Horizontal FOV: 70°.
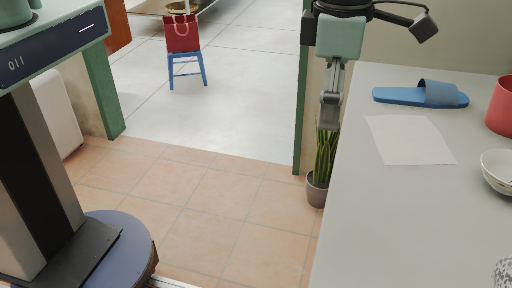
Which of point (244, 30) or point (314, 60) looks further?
point (244, 30)

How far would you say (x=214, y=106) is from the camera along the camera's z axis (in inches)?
97.26

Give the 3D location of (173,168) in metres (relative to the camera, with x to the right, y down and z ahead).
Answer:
(-0.438, 0.130, 1.951)

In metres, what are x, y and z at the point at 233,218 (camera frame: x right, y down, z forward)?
(-0.102, 0.337, 1.662)

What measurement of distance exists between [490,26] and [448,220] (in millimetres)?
932

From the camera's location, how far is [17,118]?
982 mm

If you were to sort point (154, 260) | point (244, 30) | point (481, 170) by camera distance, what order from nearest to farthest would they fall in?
point (481, 170)
point (154, 260)
point (244, 30)

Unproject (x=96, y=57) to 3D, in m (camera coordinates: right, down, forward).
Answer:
(-0.827, -0.449, 1.905)

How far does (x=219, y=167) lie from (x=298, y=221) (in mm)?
541

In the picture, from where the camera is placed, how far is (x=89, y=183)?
1.862 metres

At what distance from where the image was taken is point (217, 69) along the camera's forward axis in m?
2.940

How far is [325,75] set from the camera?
43.4cm

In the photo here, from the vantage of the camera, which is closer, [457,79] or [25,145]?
[25,145]

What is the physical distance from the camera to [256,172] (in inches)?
75.50

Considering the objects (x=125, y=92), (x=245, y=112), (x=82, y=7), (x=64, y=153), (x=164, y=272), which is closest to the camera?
(x=82, y=7)

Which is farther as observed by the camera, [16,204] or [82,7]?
[16,204]

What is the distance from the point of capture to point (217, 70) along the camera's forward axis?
2925 mm

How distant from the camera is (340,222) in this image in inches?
25.91

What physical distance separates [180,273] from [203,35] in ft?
8.698

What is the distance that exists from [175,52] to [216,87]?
37.7 centimetres

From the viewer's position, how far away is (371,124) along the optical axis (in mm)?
911

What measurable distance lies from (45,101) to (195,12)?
1.982m

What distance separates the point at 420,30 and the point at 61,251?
1251mm
